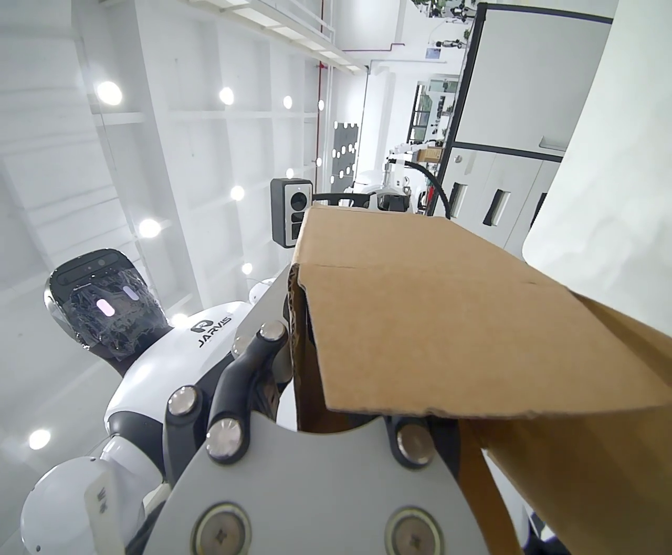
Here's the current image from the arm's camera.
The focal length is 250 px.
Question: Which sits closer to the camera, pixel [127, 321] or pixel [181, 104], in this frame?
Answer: Pixel [127, 321].

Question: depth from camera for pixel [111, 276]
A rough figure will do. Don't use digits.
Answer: Forty-eight centimetres.

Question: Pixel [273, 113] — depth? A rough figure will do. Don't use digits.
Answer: Four hundred eighty-seven centimetres.

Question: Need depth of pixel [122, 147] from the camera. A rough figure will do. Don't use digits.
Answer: Three hundred twenty centimetres.

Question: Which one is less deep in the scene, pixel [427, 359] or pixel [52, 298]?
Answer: Pixel [427, 359].

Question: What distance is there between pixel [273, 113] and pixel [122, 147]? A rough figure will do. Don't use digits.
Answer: Two hundred seventy-five centimetres.

